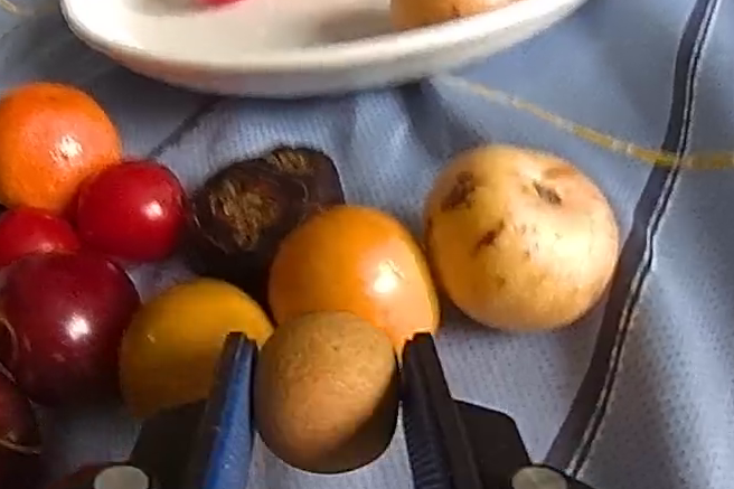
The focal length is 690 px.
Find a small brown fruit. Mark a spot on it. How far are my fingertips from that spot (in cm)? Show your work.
Where the fingertips would meet: pixel (332, 373), depth ~ 12.9 cm
Small brown fruit: pixel (327, 389), depth ~ 10.4 cm
Forward = object depth - fingertip depth = 10.4 - 12.9 = -2.5 cm
Right of the fingertips ~ -0.1 cm
Down from the fingertips ~ -0.4 cm
Distance = sqrt(forward**2 + right**2 + down**2) = sqrt((-2.5)**2 + (-0.1)**2 + (-0.4)**2) = 2.5 cm
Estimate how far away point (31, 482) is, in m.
0.140
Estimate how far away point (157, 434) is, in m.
0.091
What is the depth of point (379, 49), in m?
0.199
